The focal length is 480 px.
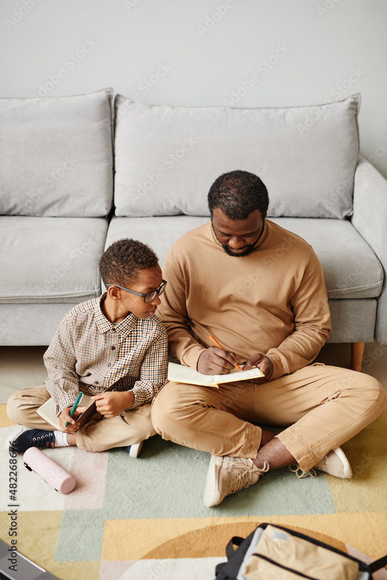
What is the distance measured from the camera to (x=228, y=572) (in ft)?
3.29

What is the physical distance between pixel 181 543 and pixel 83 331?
0.66 m

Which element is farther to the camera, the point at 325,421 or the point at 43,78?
the point at 43,78

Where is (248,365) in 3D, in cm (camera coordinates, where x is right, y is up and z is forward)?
(17, -23, 145)

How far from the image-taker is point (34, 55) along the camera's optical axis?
2.29 m

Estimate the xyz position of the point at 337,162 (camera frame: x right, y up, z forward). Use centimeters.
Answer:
(64, 56, 211)

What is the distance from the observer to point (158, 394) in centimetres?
147

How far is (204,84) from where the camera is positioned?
2.37m

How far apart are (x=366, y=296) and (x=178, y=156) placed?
99 cm

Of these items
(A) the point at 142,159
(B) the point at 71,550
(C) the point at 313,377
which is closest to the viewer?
(B) the point at 71,550

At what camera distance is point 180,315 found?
1.62m

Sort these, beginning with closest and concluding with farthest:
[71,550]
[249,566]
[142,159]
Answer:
1. [249,566]
2. [71,550]
3. [142,159]

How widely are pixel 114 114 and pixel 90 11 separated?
48 centimetres

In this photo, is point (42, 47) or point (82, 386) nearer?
point (82, 386)

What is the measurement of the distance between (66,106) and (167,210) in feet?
2.11

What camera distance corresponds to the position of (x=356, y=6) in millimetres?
2225

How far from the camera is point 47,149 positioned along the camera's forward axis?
2098 mm

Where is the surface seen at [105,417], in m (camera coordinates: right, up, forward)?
(-0.28, -0.41, 1.52)

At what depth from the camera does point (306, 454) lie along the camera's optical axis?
135cm

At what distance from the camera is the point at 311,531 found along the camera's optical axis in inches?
48.6

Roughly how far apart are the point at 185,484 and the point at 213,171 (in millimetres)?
1291

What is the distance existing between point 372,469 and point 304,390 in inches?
11.8

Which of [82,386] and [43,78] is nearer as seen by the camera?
[82,386]
